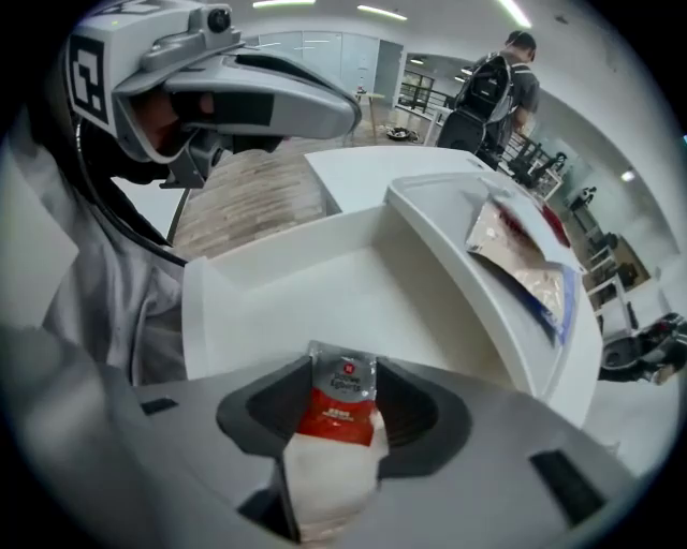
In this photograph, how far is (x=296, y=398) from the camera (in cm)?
7.4

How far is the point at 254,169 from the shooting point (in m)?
1.546

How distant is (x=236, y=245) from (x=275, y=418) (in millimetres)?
1317

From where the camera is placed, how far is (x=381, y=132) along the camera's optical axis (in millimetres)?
2257

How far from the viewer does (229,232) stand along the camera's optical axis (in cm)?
112.4

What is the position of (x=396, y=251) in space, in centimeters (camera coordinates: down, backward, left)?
(-2.6, -15.6, -5.1)

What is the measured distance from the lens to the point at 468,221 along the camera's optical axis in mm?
103

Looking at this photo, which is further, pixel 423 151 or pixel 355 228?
pixel 423 151

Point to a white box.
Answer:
[321,290]

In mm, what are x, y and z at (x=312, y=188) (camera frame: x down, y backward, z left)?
(-843, -1402, 303)

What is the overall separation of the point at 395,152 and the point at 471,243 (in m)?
0.362

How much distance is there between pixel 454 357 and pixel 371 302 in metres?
0.085

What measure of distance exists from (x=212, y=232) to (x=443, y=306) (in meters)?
1.614

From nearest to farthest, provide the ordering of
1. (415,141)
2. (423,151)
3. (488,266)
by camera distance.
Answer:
(488,266) < (423,151) < (415,141)

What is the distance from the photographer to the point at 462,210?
0.356 ft

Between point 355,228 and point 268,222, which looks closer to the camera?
point 355,228

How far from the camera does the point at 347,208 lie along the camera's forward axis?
21.4cm

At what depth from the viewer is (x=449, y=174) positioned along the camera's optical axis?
5.11 inches
